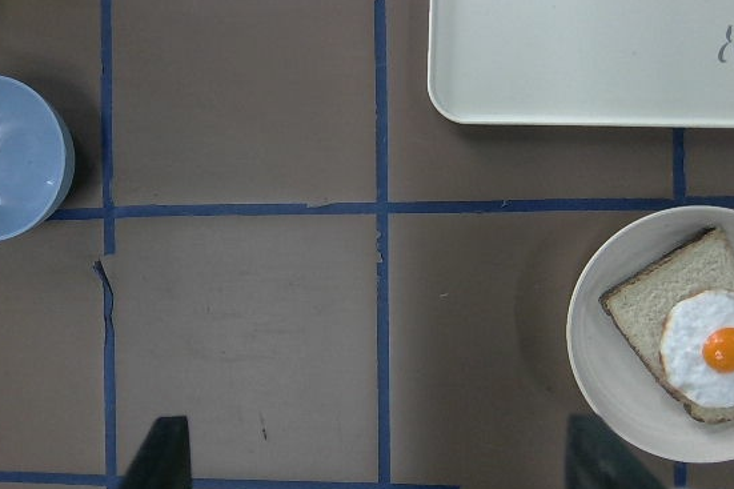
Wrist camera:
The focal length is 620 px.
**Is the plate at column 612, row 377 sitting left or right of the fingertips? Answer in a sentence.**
Horizontally, the plate at column 612, row 377 is offset from the gripper to the right.

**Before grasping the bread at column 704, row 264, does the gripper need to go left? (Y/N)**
N

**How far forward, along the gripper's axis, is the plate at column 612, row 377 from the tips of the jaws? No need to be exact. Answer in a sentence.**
Looking down the gripper's axis, the fingertips are behind the plate at column 612, row 377 by 33 centimetres.

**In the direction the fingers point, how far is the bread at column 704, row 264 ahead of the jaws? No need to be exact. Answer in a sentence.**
The forward offset of the bread at column 704, row 264 from the gripper's fingertips along the approach axis is 32 centimetres.

